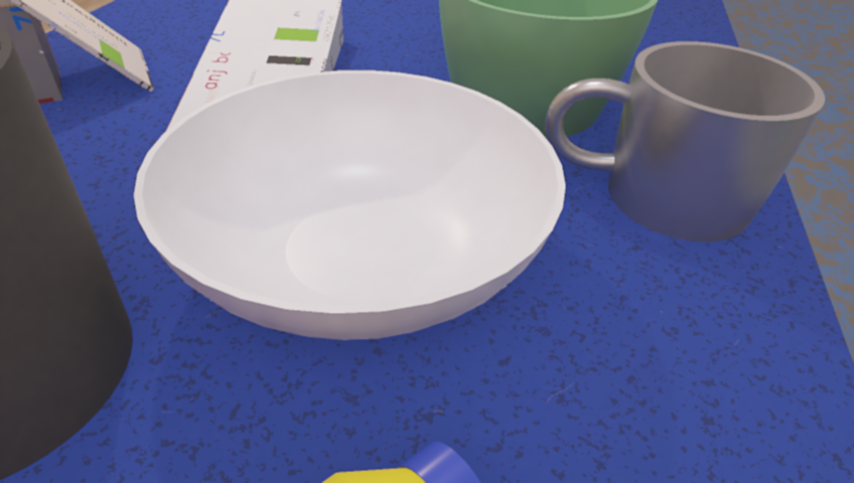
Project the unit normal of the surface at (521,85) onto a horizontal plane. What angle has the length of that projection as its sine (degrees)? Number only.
78
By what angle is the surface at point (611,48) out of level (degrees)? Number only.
82
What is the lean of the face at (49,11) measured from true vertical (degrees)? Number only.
41
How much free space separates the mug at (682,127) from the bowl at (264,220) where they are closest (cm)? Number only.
2.9
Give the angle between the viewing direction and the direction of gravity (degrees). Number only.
49
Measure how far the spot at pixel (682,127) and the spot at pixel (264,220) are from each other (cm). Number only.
21.4
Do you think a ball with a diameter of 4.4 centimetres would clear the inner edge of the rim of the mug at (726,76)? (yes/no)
Yes.
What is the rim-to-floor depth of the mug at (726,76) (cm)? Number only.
6.9
